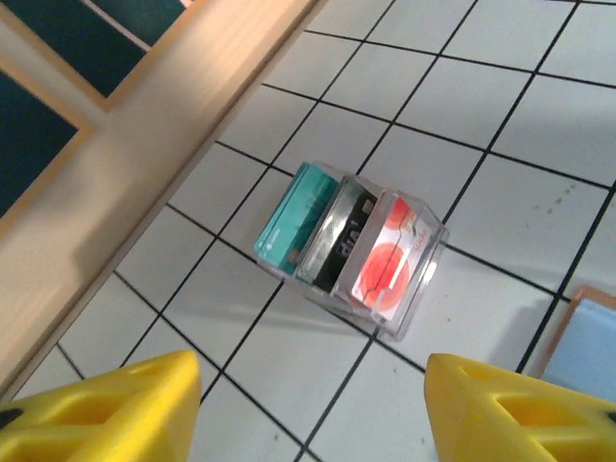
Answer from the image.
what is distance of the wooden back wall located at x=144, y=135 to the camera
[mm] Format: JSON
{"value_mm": 449}
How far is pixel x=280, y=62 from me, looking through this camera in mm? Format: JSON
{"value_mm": 505}
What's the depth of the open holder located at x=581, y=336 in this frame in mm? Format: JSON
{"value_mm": 256}
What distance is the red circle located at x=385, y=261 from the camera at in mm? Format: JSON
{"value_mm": 290}
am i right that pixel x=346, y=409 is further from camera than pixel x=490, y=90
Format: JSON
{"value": false}
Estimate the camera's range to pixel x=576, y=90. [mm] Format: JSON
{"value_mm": 343}
